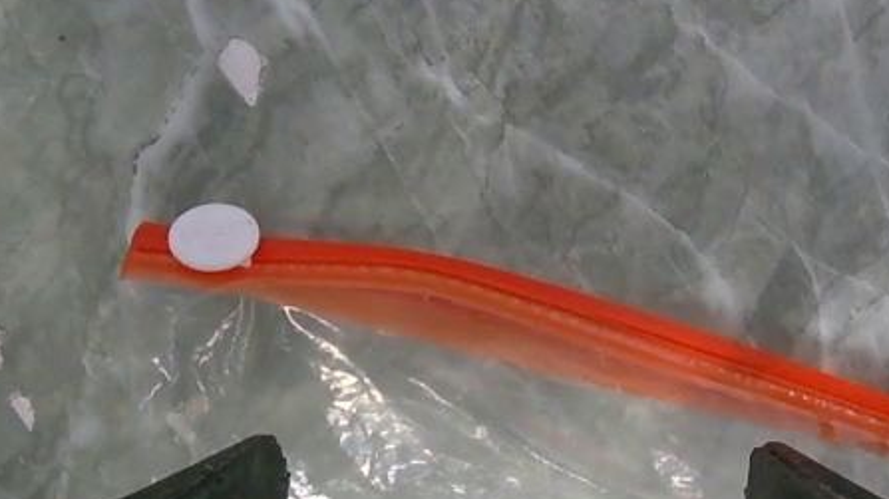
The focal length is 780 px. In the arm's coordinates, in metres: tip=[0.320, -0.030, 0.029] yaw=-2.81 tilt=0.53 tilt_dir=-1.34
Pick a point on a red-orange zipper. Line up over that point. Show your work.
Red-orange zipper: at (651, 354)
Spot straight below the gripper: (525, 400)
Gap right in the image ≈ 0.027 m
Gap up in the image ≈ 0.011 m
Image right, in the arm's axes = (cos(yaw), sin(yaw)) = (cos(-2.81), sin(-2.81)) = (-0.946, -0.326)
Image up, in the arm's axes = (-sin(yaw), cos(yaw)) = (0.326, -0.946)
Move = gap right × image right + gap up × image up = 0.027 × (-0.946, -0.326) + 0.011 × (0.326, -0.946) = (-0.022, -0.019) m
Goal = tip + move = (0.320, -0.030) + (-0.022, -0.019) = (0.298, -0.049) m
Length of the move = √((-0.022)² + (-0.019)²) = 0.029 m
Lined up already (within 0.02 m)? 0.029 ≥ 0.02, so no
